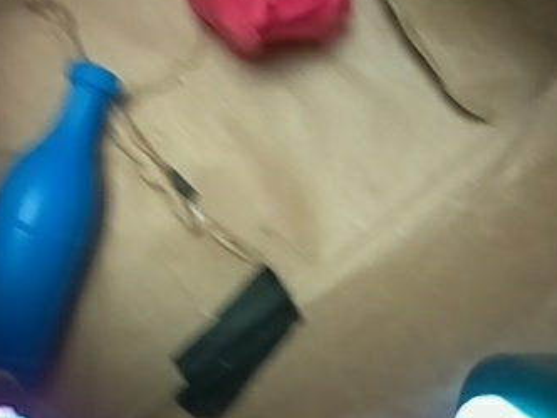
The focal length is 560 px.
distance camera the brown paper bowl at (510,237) Roughly 7.2 inches from the viewpoint.
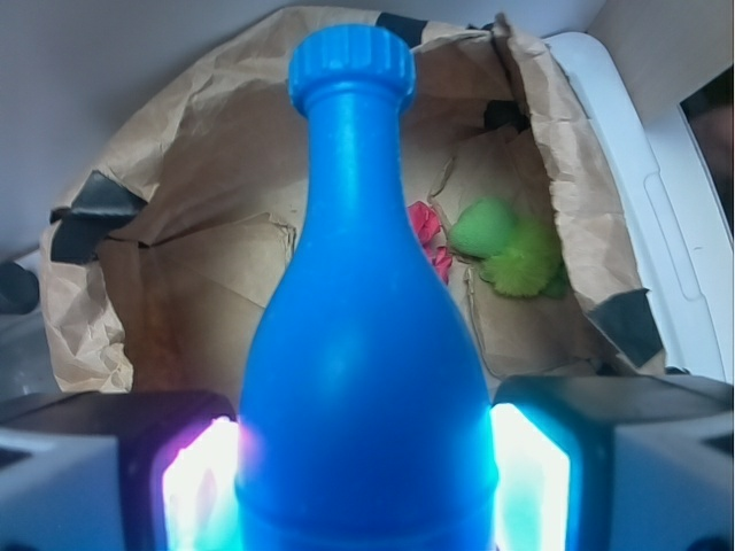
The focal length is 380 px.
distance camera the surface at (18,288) Roughly 10.3 inches from the viewpoint.
